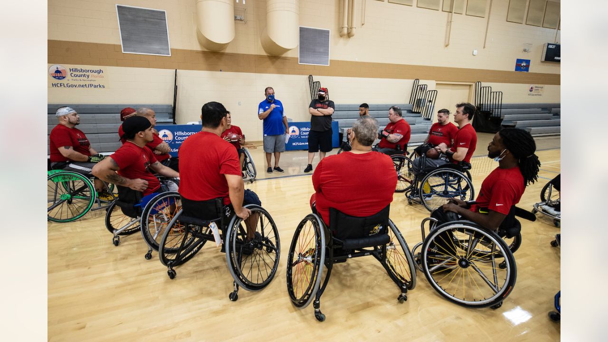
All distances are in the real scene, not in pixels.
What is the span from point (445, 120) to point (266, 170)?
296 centimetres

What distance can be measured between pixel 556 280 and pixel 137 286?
3.14 metres

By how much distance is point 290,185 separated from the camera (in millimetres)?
4418

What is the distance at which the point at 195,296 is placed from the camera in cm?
208

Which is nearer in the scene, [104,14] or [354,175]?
[354,175]

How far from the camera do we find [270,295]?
2.11m

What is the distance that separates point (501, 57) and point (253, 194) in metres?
11.4

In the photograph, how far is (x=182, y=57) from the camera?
22.7ft

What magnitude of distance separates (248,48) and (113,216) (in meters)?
5.41

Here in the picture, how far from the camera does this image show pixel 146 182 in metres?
2.49

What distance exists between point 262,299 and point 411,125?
25.3 feet

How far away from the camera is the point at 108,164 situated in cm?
223

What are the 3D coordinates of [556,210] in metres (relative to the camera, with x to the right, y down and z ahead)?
(2.67, 0.41, 3.11)

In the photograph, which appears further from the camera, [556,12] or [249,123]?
[556,12]

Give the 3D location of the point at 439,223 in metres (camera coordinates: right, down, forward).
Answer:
(1.02, 0.39, 2.21)

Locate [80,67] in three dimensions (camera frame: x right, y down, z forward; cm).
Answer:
(-475, -221, 626)

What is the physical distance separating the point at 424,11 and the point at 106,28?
8339 mm

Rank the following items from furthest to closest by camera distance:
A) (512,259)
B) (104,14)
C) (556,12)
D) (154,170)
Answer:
(556,12) > (104,14) > (154,170) > (512,259)

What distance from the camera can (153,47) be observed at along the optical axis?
668 cm

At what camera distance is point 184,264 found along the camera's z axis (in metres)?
2.45

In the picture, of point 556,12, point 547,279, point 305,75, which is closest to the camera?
point 547,279

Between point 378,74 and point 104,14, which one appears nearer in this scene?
point 104,14

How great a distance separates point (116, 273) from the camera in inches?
91.5
